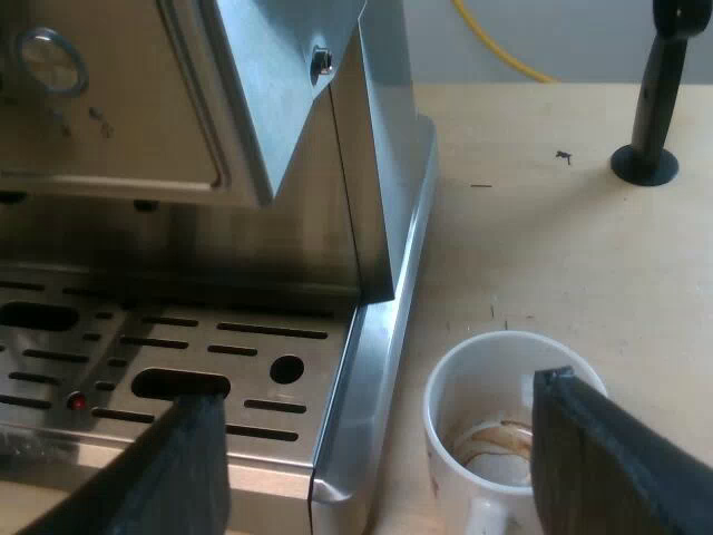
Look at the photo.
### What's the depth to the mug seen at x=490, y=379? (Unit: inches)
~13.9 in.

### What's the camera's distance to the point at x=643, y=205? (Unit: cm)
~51.1 cm.

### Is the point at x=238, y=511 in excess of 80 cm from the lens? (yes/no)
No.

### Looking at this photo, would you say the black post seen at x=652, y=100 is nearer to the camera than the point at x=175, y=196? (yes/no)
No.

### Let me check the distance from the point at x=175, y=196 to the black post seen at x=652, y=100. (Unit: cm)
~38.8 cm.

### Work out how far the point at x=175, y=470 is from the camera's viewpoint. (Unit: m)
~0.092 m.

